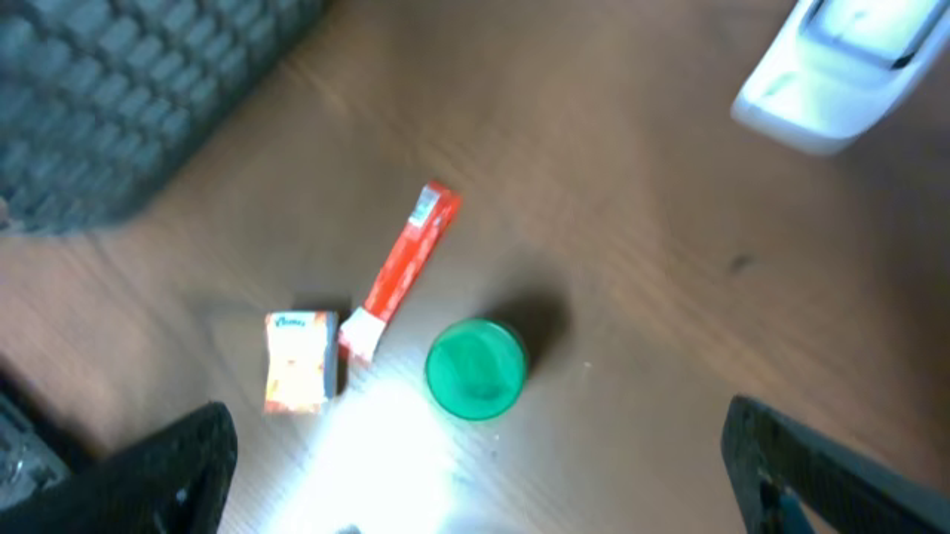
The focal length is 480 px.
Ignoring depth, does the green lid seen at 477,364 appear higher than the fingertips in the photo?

yes

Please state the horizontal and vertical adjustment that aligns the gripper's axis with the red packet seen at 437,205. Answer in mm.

30 millimetres to the left; 52 millimetres down

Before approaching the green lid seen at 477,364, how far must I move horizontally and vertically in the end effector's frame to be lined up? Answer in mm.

3 millimetres to the right; 116 millimetres down

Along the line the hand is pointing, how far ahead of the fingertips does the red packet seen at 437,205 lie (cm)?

31.9 centimetres

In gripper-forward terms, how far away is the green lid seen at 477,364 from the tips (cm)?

18.5 centimetres

